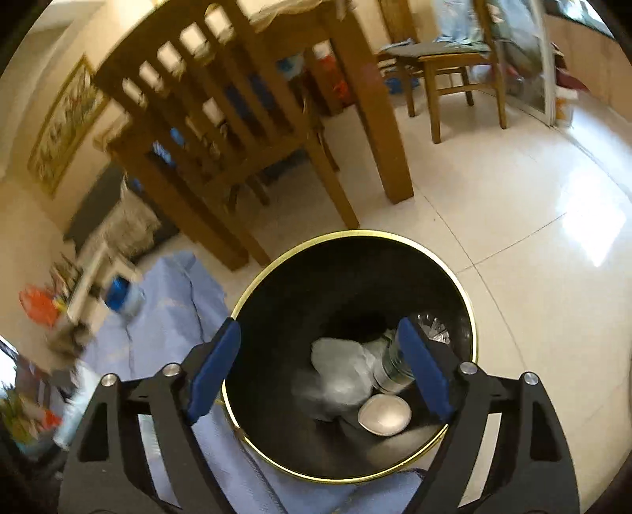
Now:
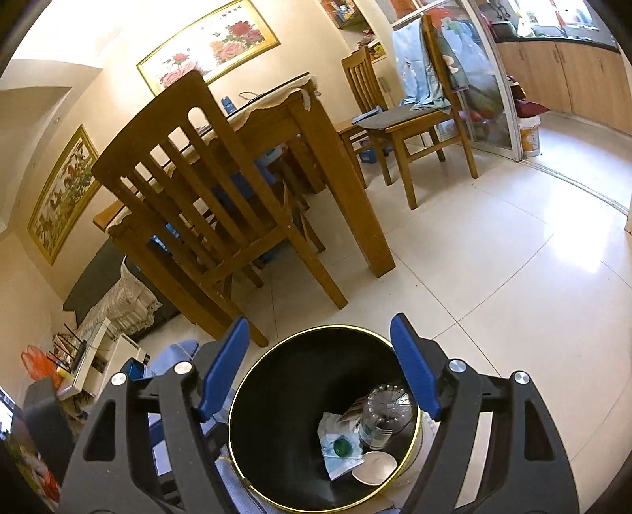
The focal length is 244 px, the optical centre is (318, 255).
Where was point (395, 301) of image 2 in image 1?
[412, 230]
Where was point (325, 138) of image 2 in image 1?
[356, 52]
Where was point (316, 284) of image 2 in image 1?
[326, 204]
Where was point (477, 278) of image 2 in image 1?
[497, 225]
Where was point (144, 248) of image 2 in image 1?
[144, 158]
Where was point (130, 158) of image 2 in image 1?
[136, 62]
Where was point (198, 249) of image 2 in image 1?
[204, 156]
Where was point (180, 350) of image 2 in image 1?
[174, 264]
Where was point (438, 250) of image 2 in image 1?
[459, 188]
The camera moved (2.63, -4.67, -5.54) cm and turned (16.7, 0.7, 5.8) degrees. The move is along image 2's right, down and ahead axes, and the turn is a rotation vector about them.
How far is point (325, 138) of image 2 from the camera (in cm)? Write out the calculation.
In image 1: (356, 52)
Lens distortion: too large to triangulate
Depth by eye ≈ 64.3 cm
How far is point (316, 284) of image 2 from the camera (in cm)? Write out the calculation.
In image 1: (326, 204)
Lens distortion: small
Without the rotation = (326, 204) rotated by (-16.7, -0.7, -5.8) degrees = (321, 275)
Shift in y = 275 - 284 = -9 px, too small to triangulate
Depth by eye ≈ 109.9 cm
